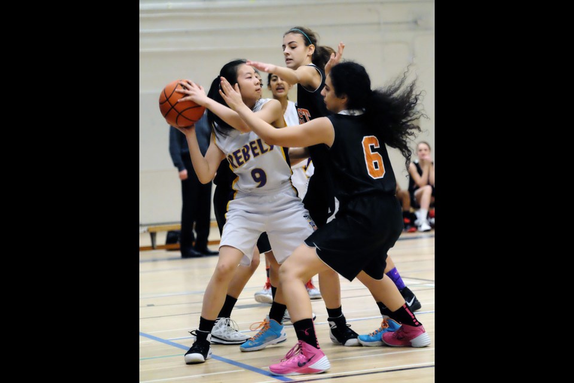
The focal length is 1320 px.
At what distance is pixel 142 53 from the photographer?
969 inches

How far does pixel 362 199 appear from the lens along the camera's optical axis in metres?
6.05

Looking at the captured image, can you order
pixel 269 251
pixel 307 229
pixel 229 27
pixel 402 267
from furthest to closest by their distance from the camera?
pixel 229 27 > pixel 402 267 > pixel 269 251 > pixel 307 229

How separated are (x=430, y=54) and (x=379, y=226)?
21.0m

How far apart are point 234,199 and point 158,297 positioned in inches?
173

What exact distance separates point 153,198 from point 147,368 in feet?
63.1

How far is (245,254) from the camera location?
663cm

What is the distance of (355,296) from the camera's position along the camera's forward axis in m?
10.2

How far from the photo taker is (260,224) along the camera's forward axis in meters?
6.71

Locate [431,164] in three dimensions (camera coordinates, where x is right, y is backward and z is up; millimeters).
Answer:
(2461, -22453, 462)

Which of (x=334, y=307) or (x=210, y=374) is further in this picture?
(x=334, y=307)

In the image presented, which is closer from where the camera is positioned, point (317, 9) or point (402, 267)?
point (402, 267)

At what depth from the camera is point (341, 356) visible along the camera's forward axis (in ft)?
21.0

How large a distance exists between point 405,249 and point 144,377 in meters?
10.8

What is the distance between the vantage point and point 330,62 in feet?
23.1

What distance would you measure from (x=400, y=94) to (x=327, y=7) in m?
19.3

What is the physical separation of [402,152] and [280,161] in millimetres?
720

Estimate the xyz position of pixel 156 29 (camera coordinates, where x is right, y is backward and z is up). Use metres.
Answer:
(-2.42, -24.66, 3.03)

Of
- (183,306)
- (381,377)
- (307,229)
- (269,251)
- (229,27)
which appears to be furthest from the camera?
(229,27)

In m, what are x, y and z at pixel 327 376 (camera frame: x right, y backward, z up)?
(0.17, -5.60, -0.78)

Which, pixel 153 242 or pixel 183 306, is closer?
pixel 183 306

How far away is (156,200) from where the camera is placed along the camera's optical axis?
25.4m

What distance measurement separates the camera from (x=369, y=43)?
1036 inches
